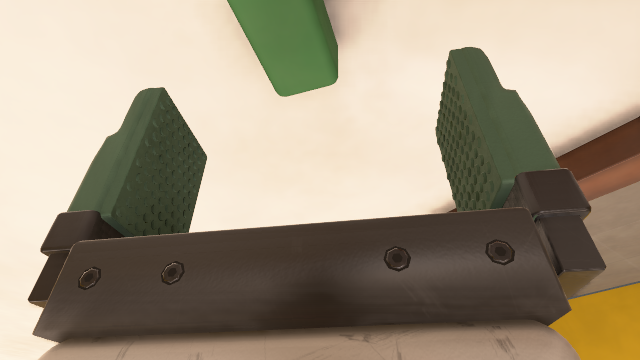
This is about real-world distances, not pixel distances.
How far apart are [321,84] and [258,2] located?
2.19 inches

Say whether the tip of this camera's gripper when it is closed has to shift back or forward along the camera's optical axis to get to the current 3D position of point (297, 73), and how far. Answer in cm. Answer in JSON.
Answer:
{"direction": "forward", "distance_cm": 6.6}

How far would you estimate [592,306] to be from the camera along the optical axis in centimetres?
333.6

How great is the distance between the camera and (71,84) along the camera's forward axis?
25.4 centimetres

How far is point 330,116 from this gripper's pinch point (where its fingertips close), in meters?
0.147

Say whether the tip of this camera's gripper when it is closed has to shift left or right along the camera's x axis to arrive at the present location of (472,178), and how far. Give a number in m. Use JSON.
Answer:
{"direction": "right", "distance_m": 0.046}

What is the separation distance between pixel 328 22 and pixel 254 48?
0.154 ft

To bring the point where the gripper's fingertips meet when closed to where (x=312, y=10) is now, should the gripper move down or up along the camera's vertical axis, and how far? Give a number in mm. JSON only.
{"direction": "up", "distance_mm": 57}

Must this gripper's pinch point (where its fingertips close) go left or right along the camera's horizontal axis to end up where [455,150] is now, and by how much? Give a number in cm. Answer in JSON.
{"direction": "right", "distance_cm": 4.7}

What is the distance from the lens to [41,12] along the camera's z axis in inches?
8.33

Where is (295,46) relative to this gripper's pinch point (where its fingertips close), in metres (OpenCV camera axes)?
(-0.009, -0.044, 0.053)

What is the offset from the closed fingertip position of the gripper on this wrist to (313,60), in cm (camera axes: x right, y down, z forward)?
(0.0, -3.9, 5.9)

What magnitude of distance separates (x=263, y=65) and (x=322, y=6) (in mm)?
45

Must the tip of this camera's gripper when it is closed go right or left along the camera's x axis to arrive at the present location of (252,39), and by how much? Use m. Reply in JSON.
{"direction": "left", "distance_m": 0.031}

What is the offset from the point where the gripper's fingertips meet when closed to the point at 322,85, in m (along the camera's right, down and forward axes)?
(0.005, -0.029, 0.073)

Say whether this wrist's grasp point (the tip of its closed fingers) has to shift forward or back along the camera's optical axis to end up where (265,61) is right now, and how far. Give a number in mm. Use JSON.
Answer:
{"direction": "forward", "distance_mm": 61}

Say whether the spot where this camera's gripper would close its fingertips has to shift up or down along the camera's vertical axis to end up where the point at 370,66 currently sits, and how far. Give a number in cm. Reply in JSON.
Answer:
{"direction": "up", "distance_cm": 5.2}

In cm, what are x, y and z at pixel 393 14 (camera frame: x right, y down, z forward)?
(4.4, -9.9, 20.8)

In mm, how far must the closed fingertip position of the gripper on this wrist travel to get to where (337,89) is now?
131

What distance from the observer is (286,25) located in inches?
6.81
